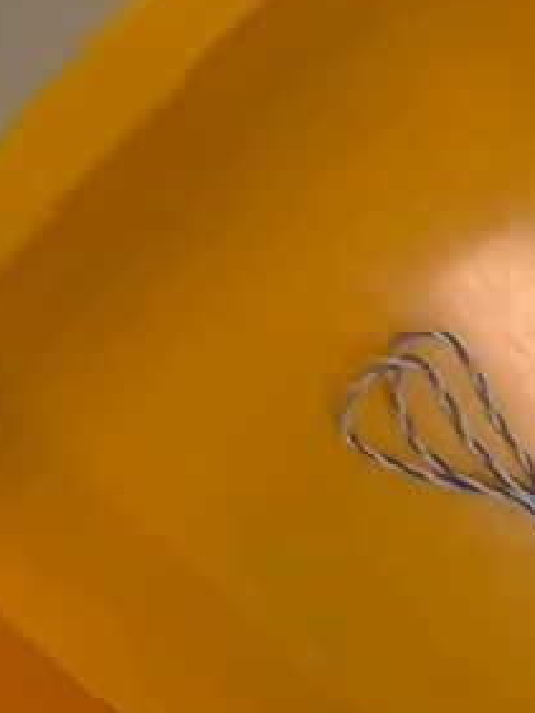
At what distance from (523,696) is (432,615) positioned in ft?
0.143

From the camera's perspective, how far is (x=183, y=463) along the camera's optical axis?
27.2 centimetres

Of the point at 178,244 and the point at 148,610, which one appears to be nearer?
the point at 178,244

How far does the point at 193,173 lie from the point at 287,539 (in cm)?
10.6

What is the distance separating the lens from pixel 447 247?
0.875 ft

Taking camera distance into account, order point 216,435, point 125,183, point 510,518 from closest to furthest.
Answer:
point 125,183
point 216,435
point 510,518

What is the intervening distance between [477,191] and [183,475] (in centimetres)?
10.6

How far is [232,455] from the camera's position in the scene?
274 mm

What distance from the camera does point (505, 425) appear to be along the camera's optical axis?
28.6cm

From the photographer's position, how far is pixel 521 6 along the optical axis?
0.252 meters

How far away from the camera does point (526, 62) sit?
0.839 feet

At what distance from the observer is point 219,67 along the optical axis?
0.243 m

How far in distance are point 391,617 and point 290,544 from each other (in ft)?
0.131

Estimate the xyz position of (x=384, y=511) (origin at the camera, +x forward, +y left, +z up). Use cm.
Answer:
(28.7, -3.2, -4.3)

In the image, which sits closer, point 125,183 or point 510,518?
point 125,183

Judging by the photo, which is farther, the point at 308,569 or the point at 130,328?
the point at 308,569

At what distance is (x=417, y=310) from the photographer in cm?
27.1

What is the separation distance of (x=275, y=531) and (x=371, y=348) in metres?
0.058

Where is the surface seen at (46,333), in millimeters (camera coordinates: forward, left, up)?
(255, 57, 6)

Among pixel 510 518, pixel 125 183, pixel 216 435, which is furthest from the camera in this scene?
pixel 510 518

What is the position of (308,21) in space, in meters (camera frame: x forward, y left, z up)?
(0.243, -0.009, 0.080)

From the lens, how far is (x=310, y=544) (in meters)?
0.287
